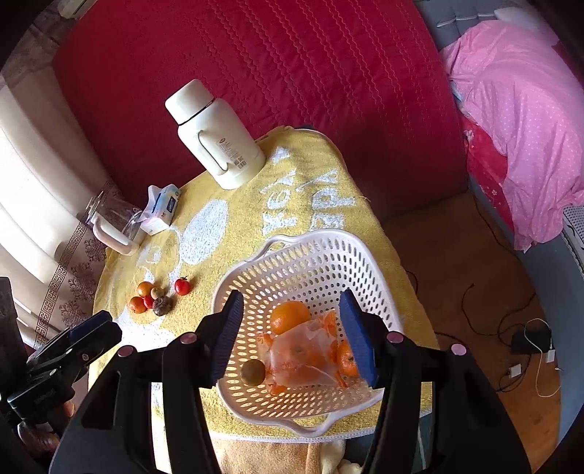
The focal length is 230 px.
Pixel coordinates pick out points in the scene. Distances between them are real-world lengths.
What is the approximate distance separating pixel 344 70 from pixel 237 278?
87.8cm

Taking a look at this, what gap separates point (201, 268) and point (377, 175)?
858mm

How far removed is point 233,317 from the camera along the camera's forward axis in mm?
101

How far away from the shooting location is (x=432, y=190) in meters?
0.951

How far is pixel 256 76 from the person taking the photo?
719 millimetres

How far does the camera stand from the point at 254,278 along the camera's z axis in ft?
0.797

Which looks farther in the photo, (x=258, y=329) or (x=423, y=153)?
(x=423, y=153)

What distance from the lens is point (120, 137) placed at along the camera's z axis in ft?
2.703

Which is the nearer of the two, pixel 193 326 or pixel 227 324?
pixel 227 324

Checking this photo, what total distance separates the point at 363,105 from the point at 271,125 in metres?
0.391

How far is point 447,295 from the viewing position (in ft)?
2.436

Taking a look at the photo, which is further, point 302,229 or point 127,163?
point 127,163

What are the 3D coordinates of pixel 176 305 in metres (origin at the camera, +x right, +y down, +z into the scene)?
(-0.204, 0.119, 0.356)

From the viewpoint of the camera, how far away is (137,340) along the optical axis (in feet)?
1.161

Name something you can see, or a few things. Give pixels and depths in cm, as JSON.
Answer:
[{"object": "white perforated basket", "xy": [310, 270], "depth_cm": 24.2}, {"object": "round brownish fruit", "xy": [252, 372], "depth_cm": 18.6}, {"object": "plastic bag", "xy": [303, 357], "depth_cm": 18.0}]

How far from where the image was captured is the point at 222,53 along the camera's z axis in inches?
25.38

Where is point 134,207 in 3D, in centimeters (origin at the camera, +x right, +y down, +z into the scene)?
(-47.6, -9.7, 56.4)

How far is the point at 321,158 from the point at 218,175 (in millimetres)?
219
